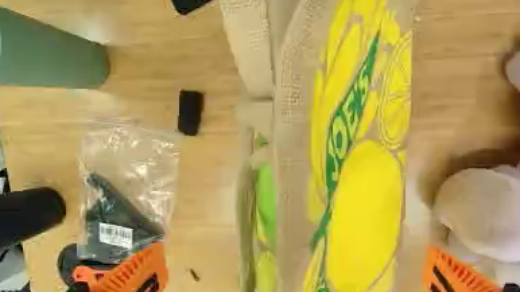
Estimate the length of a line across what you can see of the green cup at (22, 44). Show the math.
Physical span ~ 7.5 cm
Edge pixels: (7, 85), (32, 19)
Span in the image = sqrt((32 - 7)**2 + (85 - 19)**2) = 71 px
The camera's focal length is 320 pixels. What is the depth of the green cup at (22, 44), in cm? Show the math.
Distance from the camera = focal length * physical span / span in the image = 320 * 7.5 / 71 = 33.8 cm
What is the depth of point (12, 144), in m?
0.51
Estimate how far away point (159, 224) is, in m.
0.49
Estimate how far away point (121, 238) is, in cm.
47.6
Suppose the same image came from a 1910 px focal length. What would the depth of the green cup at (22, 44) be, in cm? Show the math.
Distance from the camera = focal length * physical span / span in the image = 1910 * 7.5 / 71 = 201.8 cm
